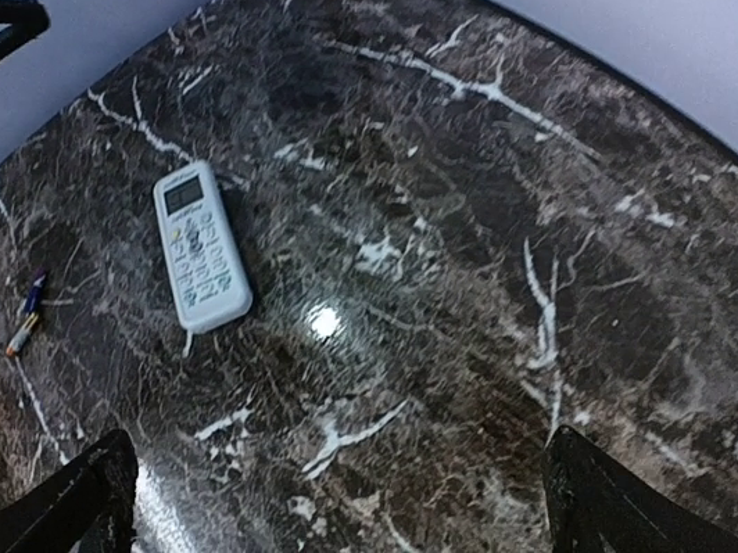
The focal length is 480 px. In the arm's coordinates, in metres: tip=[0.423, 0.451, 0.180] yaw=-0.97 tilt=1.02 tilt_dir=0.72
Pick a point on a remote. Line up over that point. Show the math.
Remote: pixel (207, 276)
Where the gripper would land: (397, 478)
Gap right in the picture ≈ -0.113 m
Gap up in the picture ≈ 0.122 m
Picture right, in the arm's axes = (cos(yaw), sin(yaw)) = (cos(-0.97), sin(-0.97)) = (0.565, -0.825)
Picture up, in the arm's axes = (-sin(yaw), cos(yaw)) = (0.825, 0.565)
Move = gap right × picture right + gap up × picture up = -0.113 × (0.565, -0.825) + 0.122 × (0.825, 0.565) = (0.037, 0.162) m
Goal = tip + move = (0.423, 0.451) + (0.037, 0.162) = (0.460, 0.613) m
Distance to move = √(0.037² + 0.162²) = 0.166 m
Lined up before the move (within 0.02 m)? 0.166 ≥ 0.02, so no
